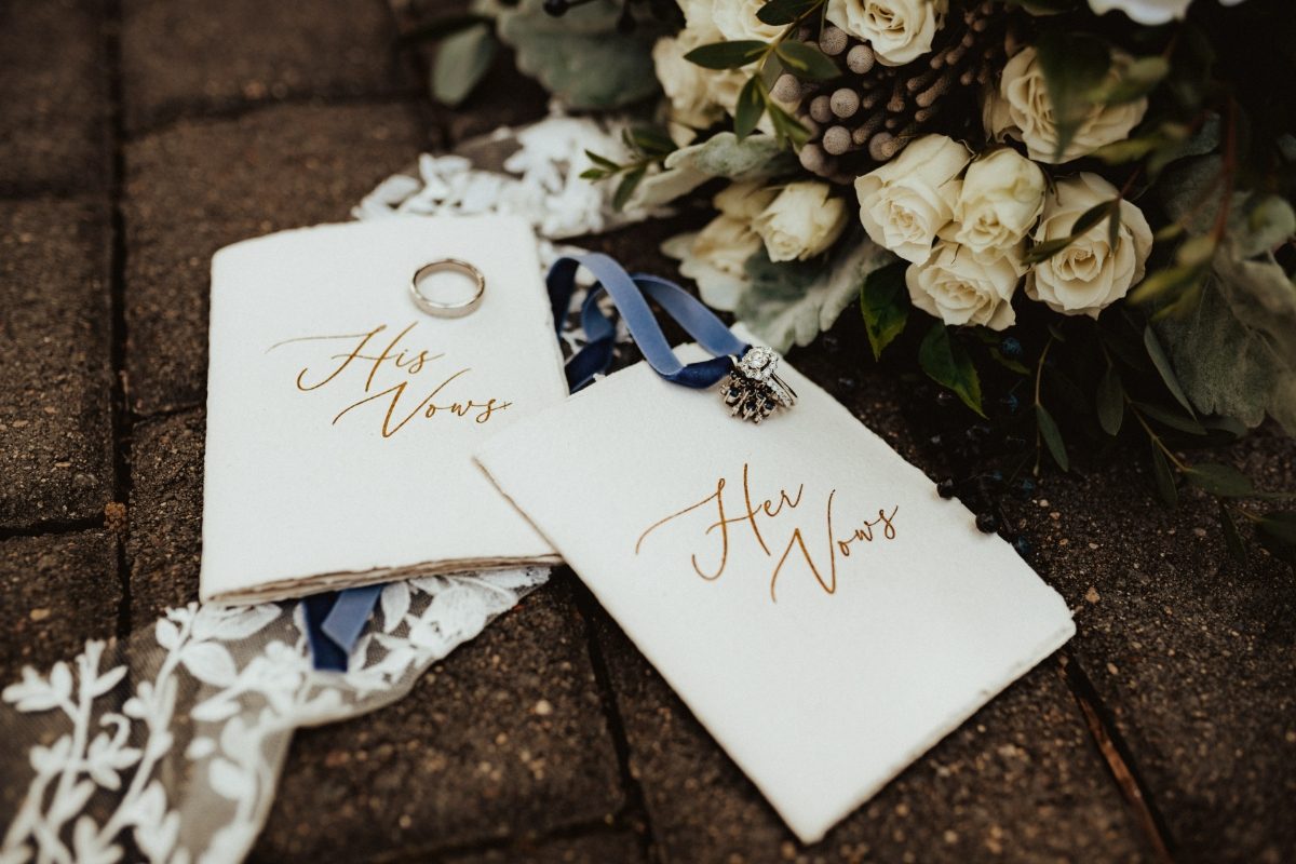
What is the true length of the white handmade paper card @ (779, 577), not its size in pixels? 13.9 centimeters
Do you know how wide the white handmade paper card @ (779, 577) is? 8.5 centimeters
Am I right that the white rose @ (1038, 115) is wider than 8 centimeters? No
I want to know how far the brick paver @ (233, 207) is from the white handmade paper card @ (779, 577). 23.1 centimeters
